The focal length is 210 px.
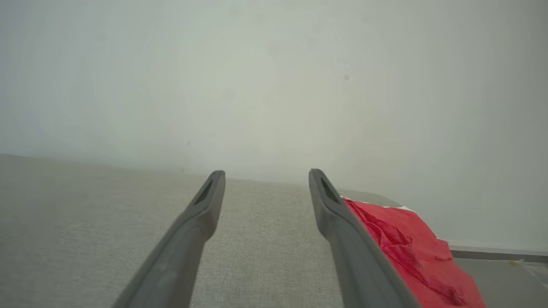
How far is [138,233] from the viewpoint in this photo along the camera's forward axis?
0.270m

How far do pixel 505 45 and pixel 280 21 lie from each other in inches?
19.51

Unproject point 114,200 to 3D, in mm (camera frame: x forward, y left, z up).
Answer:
(324, 252, -48)

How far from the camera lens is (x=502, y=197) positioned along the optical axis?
57.9cm

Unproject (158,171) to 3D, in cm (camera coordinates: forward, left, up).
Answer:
(60.6, 33.8, -0.3)

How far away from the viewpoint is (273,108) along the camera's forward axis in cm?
51.3

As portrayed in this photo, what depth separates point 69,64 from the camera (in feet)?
1.611

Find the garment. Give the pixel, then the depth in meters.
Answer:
[410, 244], 0.216 meters

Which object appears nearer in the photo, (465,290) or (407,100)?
(465,290)

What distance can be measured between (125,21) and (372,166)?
684 millimetres

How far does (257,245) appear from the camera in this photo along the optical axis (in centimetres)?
27.2

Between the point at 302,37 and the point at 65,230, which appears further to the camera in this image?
the point at 302,37

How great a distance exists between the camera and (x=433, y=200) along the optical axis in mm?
597

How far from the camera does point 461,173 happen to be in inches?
21.88

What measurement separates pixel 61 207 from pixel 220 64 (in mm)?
396

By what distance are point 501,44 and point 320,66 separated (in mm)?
398

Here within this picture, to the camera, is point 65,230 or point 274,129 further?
point 274,129

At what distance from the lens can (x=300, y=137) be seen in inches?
21.26
